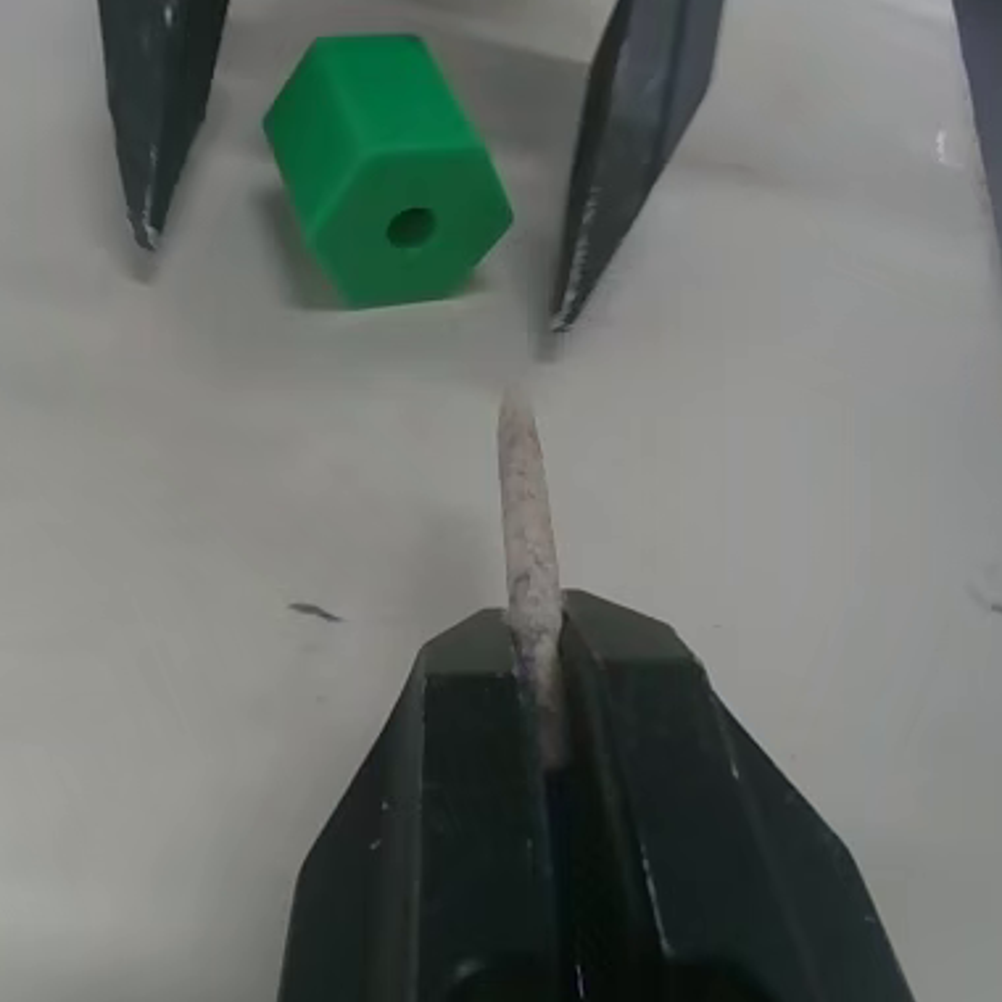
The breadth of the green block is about 2.8 centimeters.
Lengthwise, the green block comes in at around 4.1 centimeters.
